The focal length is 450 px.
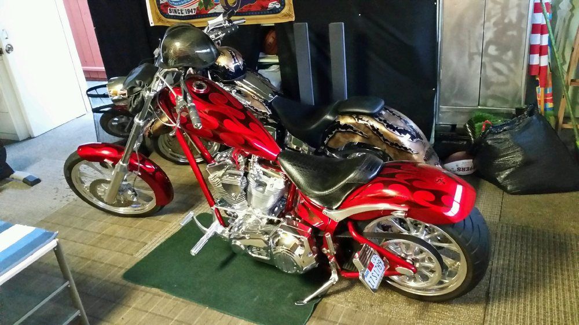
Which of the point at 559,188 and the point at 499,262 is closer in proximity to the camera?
the point at 499,262

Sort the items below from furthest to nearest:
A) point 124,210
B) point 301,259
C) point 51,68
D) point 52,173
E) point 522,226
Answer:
1. point 51,68
2. point 52,173
3. point 124,210
4. point 522,226
5. point 301,259

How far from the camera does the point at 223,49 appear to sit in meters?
2.51

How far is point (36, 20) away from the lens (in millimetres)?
3934

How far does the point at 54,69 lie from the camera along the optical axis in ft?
13.5

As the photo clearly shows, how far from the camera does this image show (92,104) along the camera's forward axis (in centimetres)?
339

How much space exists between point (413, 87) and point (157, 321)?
192 cm

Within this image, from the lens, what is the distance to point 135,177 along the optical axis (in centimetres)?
244

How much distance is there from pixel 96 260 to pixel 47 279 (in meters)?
0.28

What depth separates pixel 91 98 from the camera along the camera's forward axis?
3.25 m

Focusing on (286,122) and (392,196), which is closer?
(392,196)

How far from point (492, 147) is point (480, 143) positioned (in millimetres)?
83

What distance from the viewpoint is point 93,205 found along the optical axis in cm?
264

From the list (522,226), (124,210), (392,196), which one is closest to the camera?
(392,196)

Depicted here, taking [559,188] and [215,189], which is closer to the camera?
[215,189]

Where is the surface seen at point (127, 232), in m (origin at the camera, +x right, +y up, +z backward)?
(-0.88, -0.38, -2.43)

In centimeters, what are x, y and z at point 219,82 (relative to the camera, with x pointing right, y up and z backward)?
(-39, 45, -250)

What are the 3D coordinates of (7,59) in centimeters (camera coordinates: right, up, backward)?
(-233, 85, -368)

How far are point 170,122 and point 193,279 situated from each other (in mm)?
737

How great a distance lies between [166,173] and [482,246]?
2.16 meters

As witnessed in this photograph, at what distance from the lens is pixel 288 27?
9.32 feet

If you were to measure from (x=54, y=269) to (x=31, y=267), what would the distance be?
14 centimetres

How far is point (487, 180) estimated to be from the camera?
2537 mm
